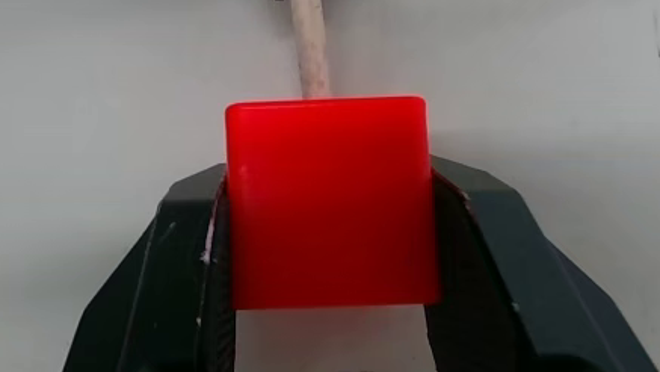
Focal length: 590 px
**teleop here, will the glossy red cube at pixel 330,204 fit between the pads at 1.6 centimetres open? Answer in JSON.**
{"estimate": false}

